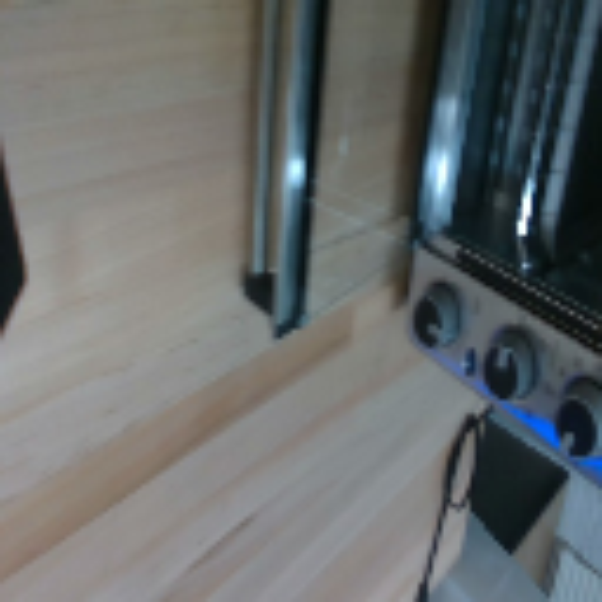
Prompt: What's the depth to point (547,308)? Tell me briefly.
Response: Somewhere near 18.0in.

Prompt: Depth estimate for point (162,425), please. Tell me briefly.
Response: 15.2in, roughly.

Prompt: Report the depth value at point (35,124). Tell me briefly.
Response: About 11.2in from the camera.

Prompt: Taking depth into account, what's the distance between point (176,472) and point (152,176)? Tell me briefly.
Response: It's about 6.3in.

Prompt: Tell me the distance from the viewpoint to point (336,345). Tell me briefly.
Response: Roughly 19.8in.

Prompt: From where the camera stands, is point (152,176) or point (538,298) closer? Tell me briefly.
Response: The nearer one is point (152,176).

Prompt: Say the depth of point (176,472). Tell me briefly.
Response: Estimated at 16.0in.

Prompt: How far does point (162,425) sit from point (35,124)? Tell me briefly.
Response: I'd say 6.5in.

